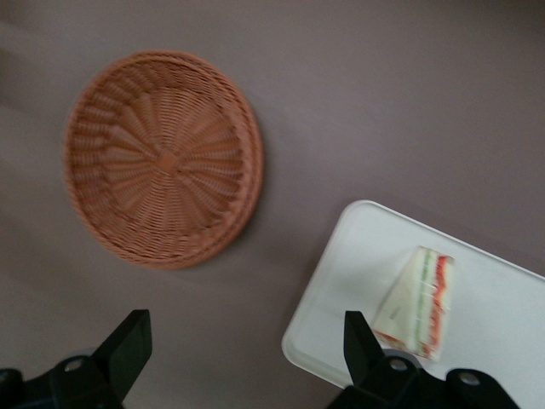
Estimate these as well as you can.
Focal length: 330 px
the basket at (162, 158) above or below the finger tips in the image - above
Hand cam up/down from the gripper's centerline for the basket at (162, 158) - up
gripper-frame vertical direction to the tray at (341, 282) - down
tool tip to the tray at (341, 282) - 33.1 centimeters
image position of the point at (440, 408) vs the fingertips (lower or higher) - lower
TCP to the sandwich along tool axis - 26.1 centimeters
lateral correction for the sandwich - right
